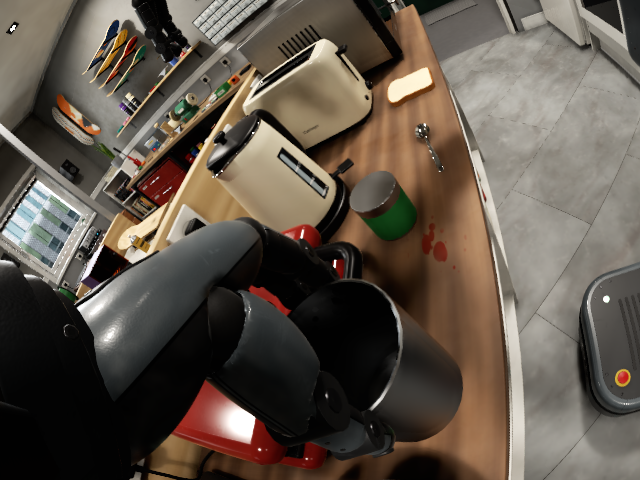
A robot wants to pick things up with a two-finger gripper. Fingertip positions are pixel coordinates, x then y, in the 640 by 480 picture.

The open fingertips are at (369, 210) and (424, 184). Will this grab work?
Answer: No

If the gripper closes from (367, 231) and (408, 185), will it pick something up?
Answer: Yes

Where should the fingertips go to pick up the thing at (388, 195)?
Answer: [[357, 223], [406, 184]]

